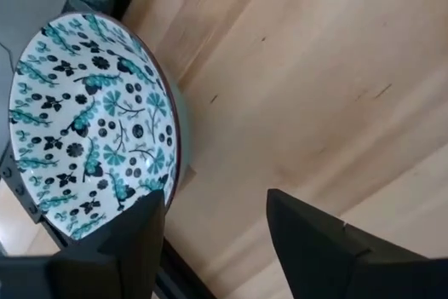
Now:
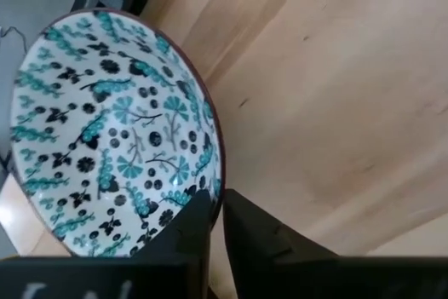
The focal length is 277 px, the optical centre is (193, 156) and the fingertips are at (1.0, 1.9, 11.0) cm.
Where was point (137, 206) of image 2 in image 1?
[117, 191]
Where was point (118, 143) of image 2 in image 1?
[106, 133]
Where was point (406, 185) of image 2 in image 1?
[353, 162]
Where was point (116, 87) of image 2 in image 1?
[106, 81]
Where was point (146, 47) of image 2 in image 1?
[128, 47]
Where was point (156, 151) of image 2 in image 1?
[138, 142]
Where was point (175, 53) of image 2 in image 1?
[148, 55]
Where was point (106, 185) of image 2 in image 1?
[91, 170]
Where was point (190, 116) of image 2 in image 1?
[167, 111]
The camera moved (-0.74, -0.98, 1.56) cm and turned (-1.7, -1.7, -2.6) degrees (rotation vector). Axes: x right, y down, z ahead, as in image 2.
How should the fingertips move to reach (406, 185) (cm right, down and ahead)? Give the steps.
Match in image 1: (353, 162)
Lens distortion: small
Without the rotation = (353, 162) rotated by (1.7, 1.7, 2.6) degrees = (364, 161)
Shift in x = 364 - 406 = -42 px
Pixels from centre = 364 - 193 = 171 px
Depth = (focal length * move right - pixels from centre * move ahead) / shift = (277 * (-0.74) - 171 * 1.56) / (-42) = (-204.98 - 266.76) / (-42) = -471.74 / (-42) = 11.2 cm
Right of the camera: about 8.8 cm
Down from the camera: about 1.2 cm
From the fingertips = (right, down, depth) - fingertips = (8.8, 1.2, 11.2) - (1.0, 1.9, 11.0) = (7.8, -0.7, 0.2) cm
Would the fingertips close on that exact spot? no
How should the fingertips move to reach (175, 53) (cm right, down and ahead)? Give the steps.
Match in image 1: (148, 55)
Lens distortion: small
Without the rotation = (148, 55) rotated by (1.7, 1.7, 2.6) degrees = (161, 44)
Shift in x = 161 - 175 = -14 px
Pixels from centre = 161 - 193 = -32 px
Depth = (focal length * move right - pixels from centre * move ahead) / shift = (277 * (-0.74) - (-32) * 1.56) / (-14) = (-204.98 - (-49.92)) / (-14) = -155.06 / (-14) = 11.1 cm
Right of the camera = (x - centre x) * depth / focal length = (175 - 193) * 11.1 / 277 = -0.7 cm
Down from the camera = (y - centre y) * depth / focal length = (53 - 156) * 11.1 / 277 = -4.1 cm
From the fingertips = (right, down, depth) - fingertips = (-0.7, -4.1, 11.1) - (1.0, 1.9, 11.0) = (-1.7, -6.0, 0.1) cm
Would the fingertips close on that exact spot? no
